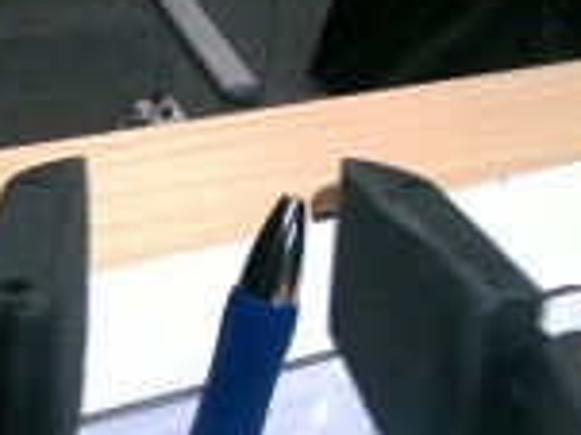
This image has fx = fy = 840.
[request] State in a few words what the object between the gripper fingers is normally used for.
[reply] Writing or drawing
[request] Who's farther from the camera here, point (x=309, y=332) or the pen at (x=225, y=429)? Reply in plain English.
[reply] It's point (x=309, y=332).
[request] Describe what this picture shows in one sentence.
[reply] A blue pen with a shiny metallic tip points upward between two dark gripper fingers, with a light wood-grain table edge and a white surface behind it.
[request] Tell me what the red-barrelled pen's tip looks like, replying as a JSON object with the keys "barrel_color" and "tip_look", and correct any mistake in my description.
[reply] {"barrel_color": "blue, not red", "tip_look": "shiny, metallic and tapered"}
[request] Calculate the distance from the pen at (x=225, y=429) to point (x=309, y=332). Reply in plain English.
[reply] About 17.4 centimeters apart.
[request] How far back from the lens is point (x=236, y=248)? Reply in plain English.
[reply] Depth: 31.3 centimeters.
[request] What's the depth of point (x=221, y=171) in this frame? Reply in plain English.
[reply] Roughly 37.7 centimeters.
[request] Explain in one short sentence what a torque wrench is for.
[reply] A torque wrench tightens a nut or bolt to a specific torque.
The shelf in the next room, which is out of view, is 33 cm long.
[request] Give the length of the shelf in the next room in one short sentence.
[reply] The shelf in the next room is 33 cm long.
